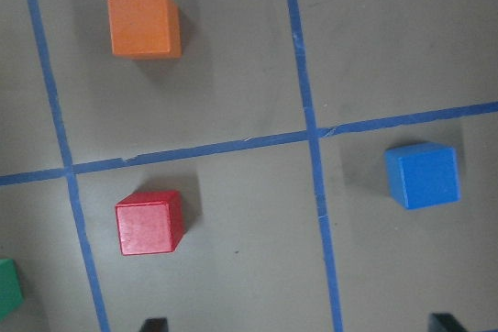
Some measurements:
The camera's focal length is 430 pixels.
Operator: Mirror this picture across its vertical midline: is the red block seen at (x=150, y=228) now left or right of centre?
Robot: right
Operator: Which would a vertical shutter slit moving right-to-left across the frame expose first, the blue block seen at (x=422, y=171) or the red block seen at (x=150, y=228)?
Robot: the blue block
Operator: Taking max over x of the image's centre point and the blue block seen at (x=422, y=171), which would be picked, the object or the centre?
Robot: the object
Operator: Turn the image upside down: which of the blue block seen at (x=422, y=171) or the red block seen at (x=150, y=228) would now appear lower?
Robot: the blue block
